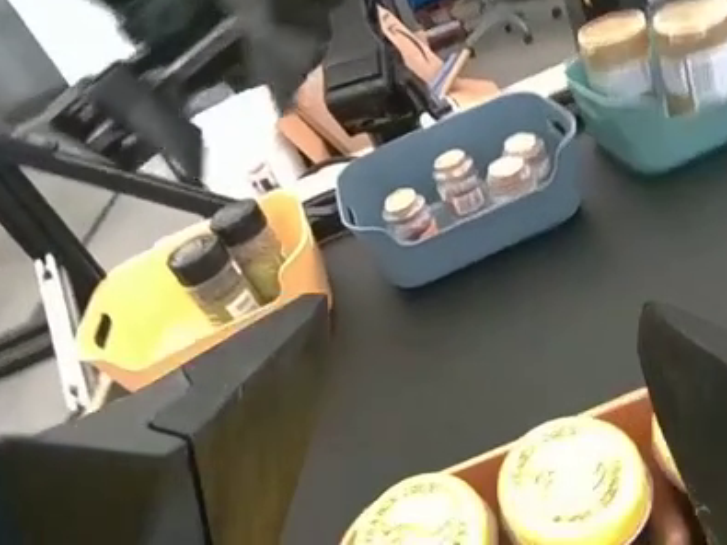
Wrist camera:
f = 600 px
Someone told to hand over the left one of the dark-lidded jar at (203, 269) and the tan-lidded jar at (691, 23), as seen in this photo, gives the dark-lidded jar at (203, 269). Was that wrong?

no

Cropping away the upper part of the picture bit by bit, which of the dark-lidded jar at (203, 269) or the tan-lidded jar at (691, 23) is the last to remain?

the dark-lidded jar

With 12 o'clock as straight ahead, which is closer to the direction of the tan-lidded jar at (691, 23) for a viewer in front of the camera looking back at it: 3 o'clock or 9 o'clock?

9 o'clock

Suppose you trimmed away the right half of the picture. Would most of the dark-lidded jar at (203, 269) remain?

yes

